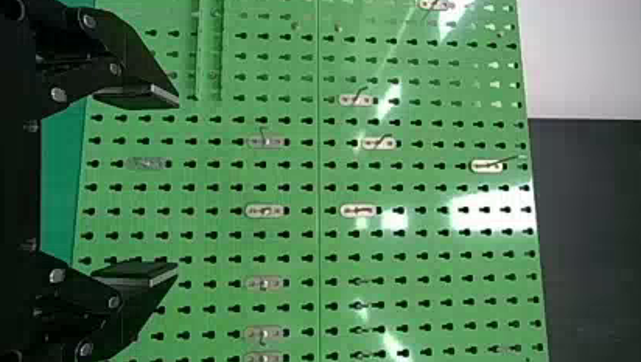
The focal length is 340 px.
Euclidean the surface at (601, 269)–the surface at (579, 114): 45.1cm
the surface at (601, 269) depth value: 91.4cm
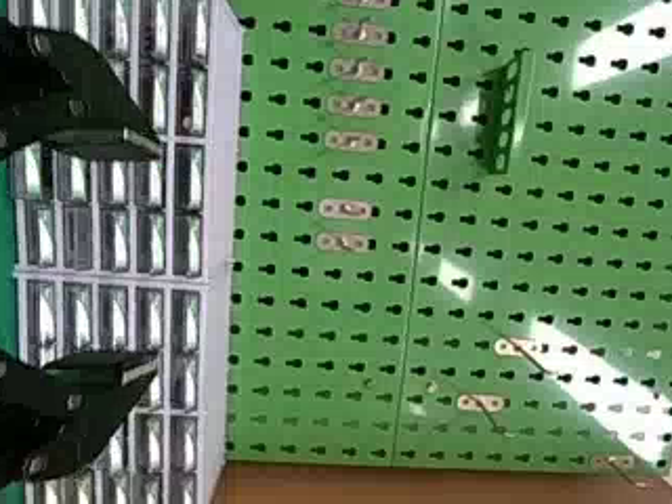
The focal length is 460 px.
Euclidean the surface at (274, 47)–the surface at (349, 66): 12.1cm
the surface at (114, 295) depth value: 58.7cm
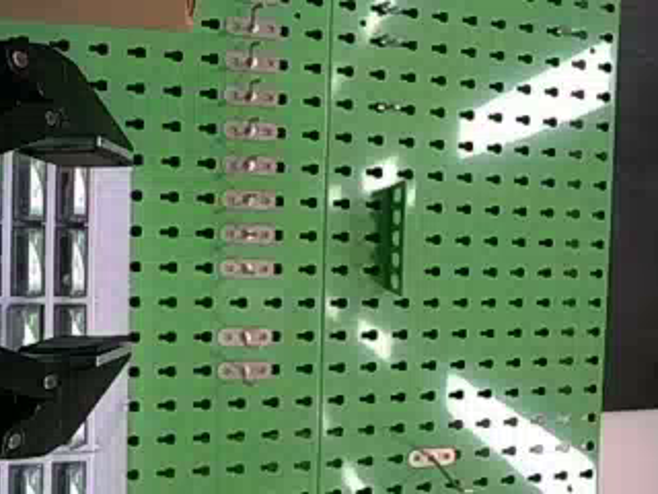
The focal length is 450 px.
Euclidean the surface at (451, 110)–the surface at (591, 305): 45.1cm
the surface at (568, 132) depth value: 82.2cm
